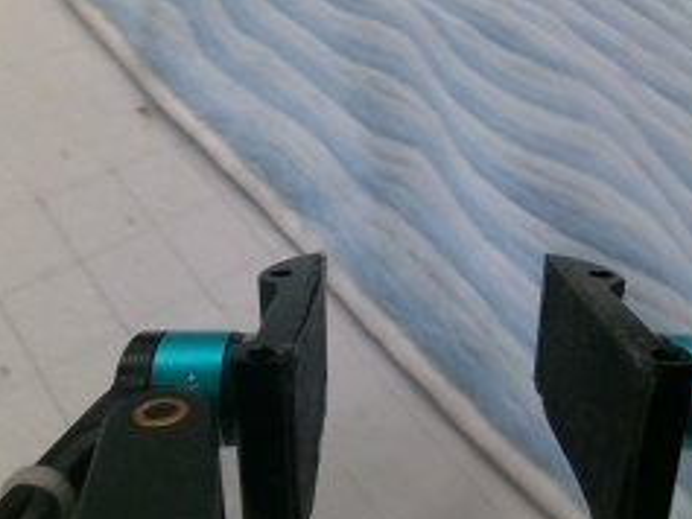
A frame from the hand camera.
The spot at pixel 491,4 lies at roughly ten inches from the camera.
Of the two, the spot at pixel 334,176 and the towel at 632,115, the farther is the towel at 632,115.
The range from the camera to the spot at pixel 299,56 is nine inches.
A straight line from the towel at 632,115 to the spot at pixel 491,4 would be three inches long.
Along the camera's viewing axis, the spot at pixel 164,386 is three inches out.
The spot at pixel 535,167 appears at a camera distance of eight inches.
